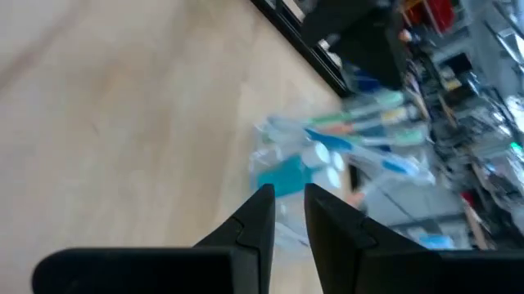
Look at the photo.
Along the approach axis only, how far from the fingertips to the white cap at column 315, row 158 (millimeters)?
153 mm
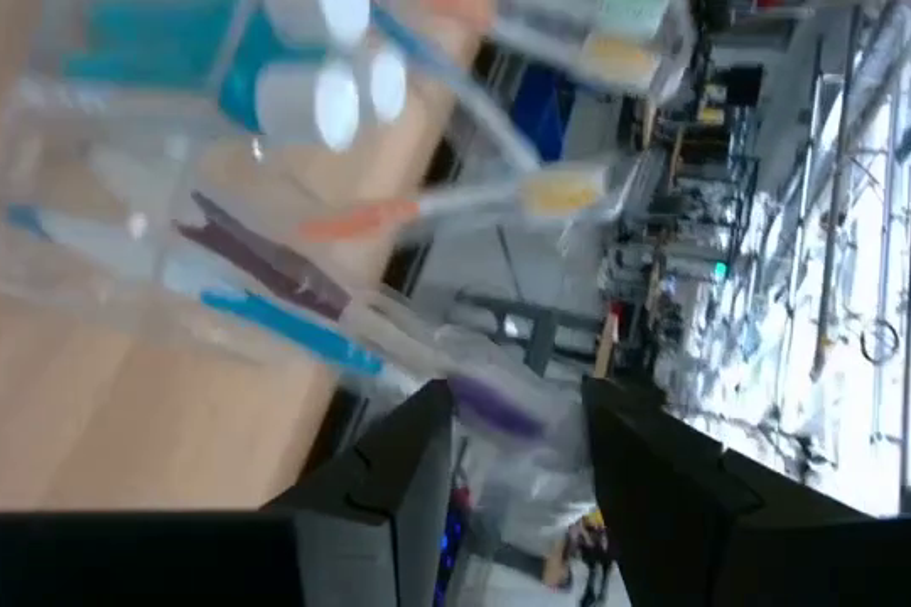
Along the approach axis only, how far from the fingertips to the white cap at column 304, row 91 (millimeters)?
66 mm
